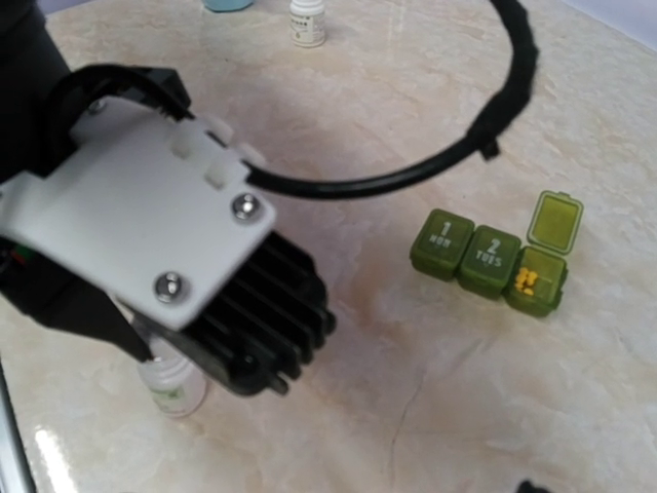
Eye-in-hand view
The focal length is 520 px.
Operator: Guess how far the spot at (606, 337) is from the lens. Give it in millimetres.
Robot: 284
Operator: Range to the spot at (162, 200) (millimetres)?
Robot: 117
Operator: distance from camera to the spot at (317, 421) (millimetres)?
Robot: 252
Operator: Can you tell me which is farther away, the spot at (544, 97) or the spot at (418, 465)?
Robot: spot at (544, 97)
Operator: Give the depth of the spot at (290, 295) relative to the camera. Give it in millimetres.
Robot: 114
